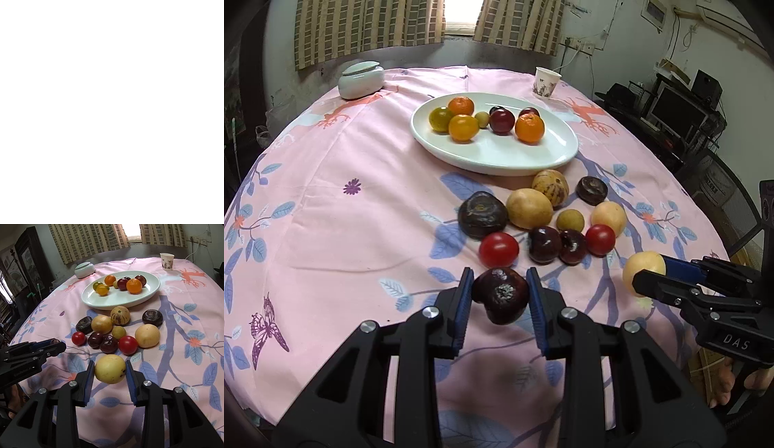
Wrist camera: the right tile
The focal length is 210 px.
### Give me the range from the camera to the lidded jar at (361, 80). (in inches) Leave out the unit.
14.3

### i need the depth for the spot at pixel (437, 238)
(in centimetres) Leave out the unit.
18.4

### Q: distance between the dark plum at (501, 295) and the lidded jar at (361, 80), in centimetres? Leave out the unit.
58.1

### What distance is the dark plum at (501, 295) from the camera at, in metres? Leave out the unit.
0.102

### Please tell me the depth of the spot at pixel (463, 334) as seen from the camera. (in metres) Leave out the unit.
0.080

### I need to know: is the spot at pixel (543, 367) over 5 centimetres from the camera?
Yes.

